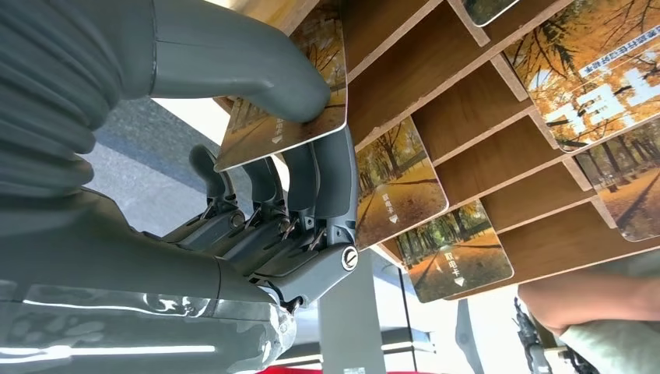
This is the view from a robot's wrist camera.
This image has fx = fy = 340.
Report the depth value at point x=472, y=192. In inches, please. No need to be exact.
6
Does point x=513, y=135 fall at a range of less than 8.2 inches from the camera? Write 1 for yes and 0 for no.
1
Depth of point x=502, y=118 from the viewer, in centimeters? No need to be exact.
12
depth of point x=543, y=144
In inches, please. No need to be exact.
5
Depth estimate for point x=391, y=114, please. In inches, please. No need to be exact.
5
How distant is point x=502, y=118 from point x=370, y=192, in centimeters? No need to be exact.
6
